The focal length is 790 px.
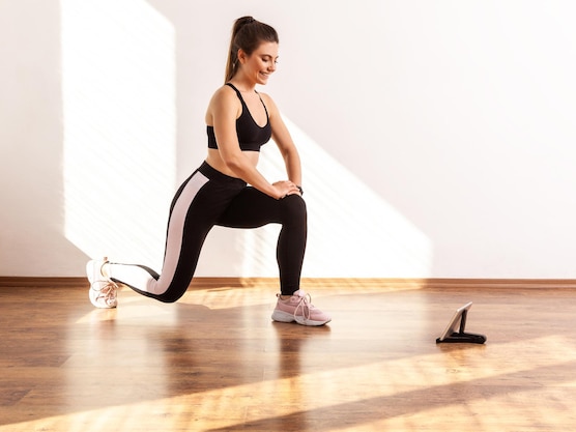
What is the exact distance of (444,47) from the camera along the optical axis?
3.76m

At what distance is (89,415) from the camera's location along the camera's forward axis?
78.5 inches

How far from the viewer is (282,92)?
3792 mm

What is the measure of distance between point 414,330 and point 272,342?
553 mm

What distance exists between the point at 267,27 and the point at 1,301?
1.70 m

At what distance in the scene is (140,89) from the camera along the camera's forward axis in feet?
12.4

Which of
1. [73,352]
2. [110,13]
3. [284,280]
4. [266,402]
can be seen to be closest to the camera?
[266,402]

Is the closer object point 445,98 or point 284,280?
point 284,280

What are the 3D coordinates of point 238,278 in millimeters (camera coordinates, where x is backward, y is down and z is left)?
(-3889, 307, 243)

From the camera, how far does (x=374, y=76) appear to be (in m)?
3.79

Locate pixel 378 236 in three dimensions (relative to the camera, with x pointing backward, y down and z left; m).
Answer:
(-3.87, 0.10, -0.45)

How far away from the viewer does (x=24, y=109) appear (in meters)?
3.83

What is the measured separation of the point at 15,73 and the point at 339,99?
157 centimetres

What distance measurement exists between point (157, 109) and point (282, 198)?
111 cm

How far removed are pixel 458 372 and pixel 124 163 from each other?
2.10 m

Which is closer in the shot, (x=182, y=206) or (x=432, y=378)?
(x=432, y=378)

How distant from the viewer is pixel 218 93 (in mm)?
2955

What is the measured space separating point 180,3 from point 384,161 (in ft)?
4.05

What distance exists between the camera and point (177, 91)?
12.5 ft

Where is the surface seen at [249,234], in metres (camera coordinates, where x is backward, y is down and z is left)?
(-3.88, 0.09, 0.19)

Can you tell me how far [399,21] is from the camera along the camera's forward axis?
12.3 ft

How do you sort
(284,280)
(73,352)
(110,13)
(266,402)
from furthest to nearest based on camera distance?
(110,13) > (284,280) > (73,352) > (266,402)

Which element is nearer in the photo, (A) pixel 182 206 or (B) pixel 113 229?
(A) pixel 182 206
